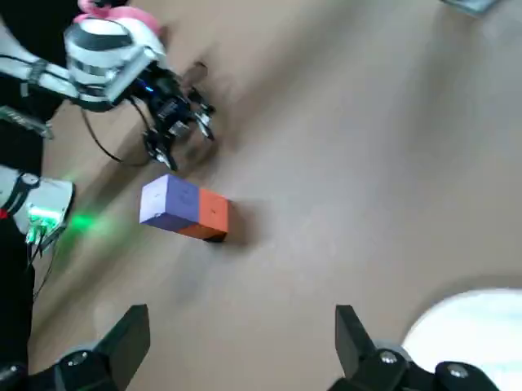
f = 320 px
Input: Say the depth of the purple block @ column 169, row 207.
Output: 42.9 cm
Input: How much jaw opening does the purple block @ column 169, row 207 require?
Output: 8.2 cm
